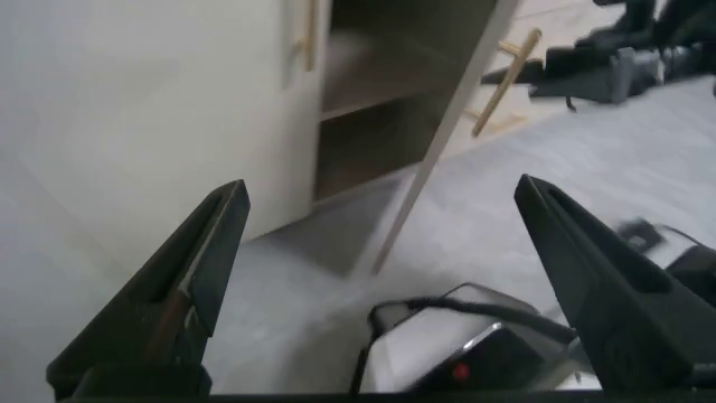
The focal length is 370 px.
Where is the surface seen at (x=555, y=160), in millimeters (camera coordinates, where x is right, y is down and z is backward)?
(691, -154, -1267)

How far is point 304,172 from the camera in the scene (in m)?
0.700

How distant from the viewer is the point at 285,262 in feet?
3.004

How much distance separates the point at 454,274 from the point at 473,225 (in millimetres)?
177

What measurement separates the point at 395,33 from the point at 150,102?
0.594m

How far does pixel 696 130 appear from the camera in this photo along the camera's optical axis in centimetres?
150.7

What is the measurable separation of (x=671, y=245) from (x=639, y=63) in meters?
0.933

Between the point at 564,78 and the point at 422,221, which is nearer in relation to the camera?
the point at 564,78

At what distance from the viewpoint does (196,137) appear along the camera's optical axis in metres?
0.486

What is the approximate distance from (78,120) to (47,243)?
0.715 ft

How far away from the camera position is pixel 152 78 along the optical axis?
383 millimetres

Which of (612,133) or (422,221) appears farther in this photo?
(612,133)

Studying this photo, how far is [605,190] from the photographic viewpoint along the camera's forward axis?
4.016 feet

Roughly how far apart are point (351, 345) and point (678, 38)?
2.502ft

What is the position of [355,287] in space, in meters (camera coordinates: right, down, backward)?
(-0.007, 0.206, -0.912)

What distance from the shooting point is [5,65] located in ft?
1.017

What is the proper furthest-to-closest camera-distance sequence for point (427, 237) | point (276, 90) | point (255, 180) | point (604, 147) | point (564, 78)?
point (604, 147) > point (427, 237) > point (255, 180) > point (276, 90) > point (564, 78)

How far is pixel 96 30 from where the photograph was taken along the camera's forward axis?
12.69 inches

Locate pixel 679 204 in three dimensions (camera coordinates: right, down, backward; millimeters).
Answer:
(1128, 0, -1262)

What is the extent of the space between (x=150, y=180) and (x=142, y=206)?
57mm

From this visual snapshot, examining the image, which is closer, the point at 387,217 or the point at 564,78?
the point at 564,78

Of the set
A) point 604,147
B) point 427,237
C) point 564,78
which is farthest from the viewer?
point 604,147

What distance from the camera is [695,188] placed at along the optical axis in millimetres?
1320
